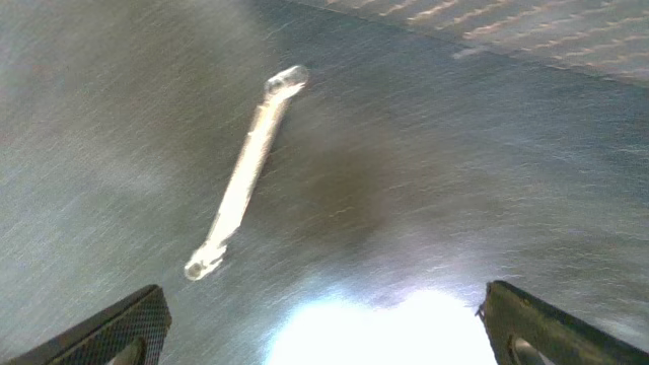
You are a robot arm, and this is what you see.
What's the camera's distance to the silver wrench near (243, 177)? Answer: 30.3 centimeters
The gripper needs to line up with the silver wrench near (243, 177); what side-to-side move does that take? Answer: 8.1 centimeters to the left
